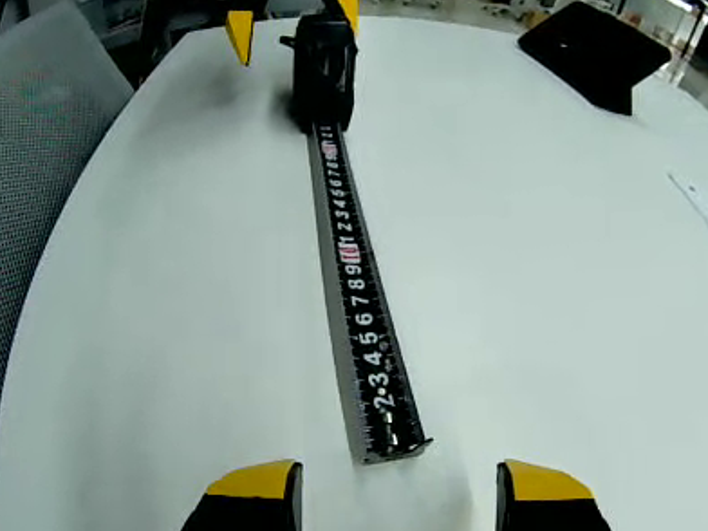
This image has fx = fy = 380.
Input: the depth at the blade near (x=356, y=293)? Give it in centimetres. Answer in JSON.
Output: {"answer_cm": 18.3}
Input: Is it the surface at (x=418, y=262) or the surface at (x=260, y=114) that's closer to the camera? Answer in JSON.
Output: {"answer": "surface at (x=418, y=262)"}
Input: How far from the camera would you say the surface at (x=474, y=279) is? Give it in centimetres. Answer in JSON.
Output: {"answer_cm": 20.2}
Input: Give the depth of the surface at (x=633, y=172) relative to the camera. Give it in centimetres. Answer in JSON.
Output: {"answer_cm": 29.5}
